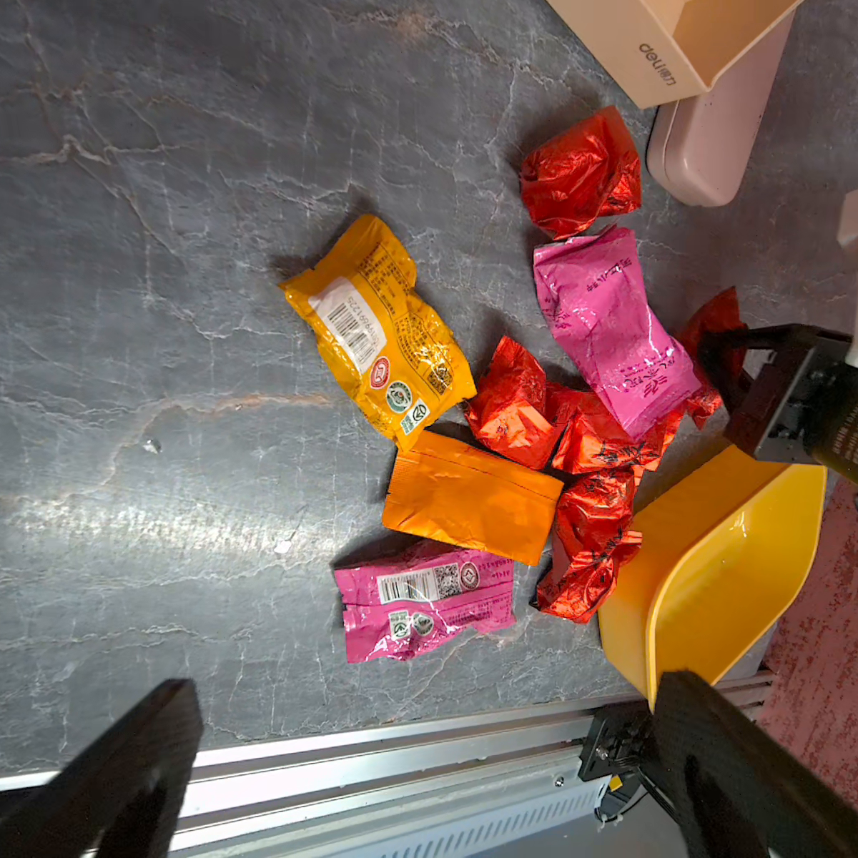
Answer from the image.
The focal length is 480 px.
Horizontal move in the image needed to bring the pink printed packet at (631, 362) to the yellow barcode packet at (388, 349): left.
best vertical move in the frame to get away from the yellow barcode packet at (388, 349): down
